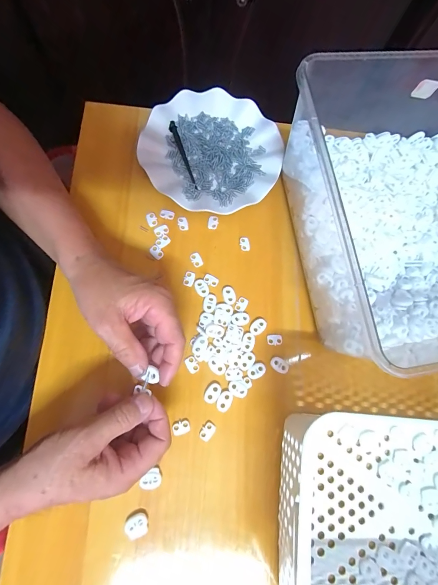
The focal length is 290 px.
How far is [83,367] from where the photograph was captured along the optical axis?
333 mm

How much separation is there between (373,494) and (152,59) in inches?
30.71

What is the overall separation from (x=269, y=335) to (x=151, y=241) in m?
0.188

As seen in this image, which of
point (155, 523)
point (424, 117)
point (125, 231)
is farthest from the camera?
point (424, 117)

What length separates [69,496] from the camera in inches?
9.04

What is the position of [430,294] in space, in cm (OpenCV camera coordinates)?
(25.5, 0.3, 35.3)

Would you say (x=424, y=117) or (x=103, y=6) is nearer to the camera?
(x=424, y=117)

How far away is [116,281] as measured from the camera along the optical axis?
26.3cm

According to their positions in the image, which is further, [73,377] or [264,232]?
[264,232]

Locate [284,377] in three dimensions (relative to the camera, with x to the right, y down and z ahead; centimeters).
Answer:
(7.7, 10.0, 34.5)

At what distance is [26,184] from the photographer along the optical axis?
293 millimetres

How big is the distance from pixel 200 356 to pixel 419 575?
1.047 ft

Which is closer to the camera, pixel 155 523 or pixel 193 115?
pixel 155 523

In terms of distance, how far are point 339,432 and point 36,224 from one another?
1.292 feet

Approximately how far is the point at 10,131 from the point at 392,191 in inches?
17.27

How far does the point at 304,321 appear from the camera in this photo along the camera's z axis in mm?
366

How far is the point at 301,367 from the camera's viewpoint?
35.1 centimetres

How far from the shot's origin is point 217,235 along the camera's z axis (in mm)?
382

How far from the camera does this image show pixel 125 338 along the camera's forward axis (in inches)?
10.23

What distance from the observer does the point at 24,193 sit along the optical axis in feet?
0.958

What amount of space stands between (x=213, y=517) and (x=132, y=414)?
6.00 inches

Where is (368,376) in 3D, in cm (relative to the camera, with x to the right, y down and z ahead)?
(18.4, 10.3, 36.1)

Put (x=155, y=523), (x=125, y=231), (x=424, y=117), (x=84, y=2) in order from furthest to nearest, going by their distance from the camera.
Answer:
(x=84, y=2) → (x=424, y=117) → (x=125, y=231) → (x=155, y=523)
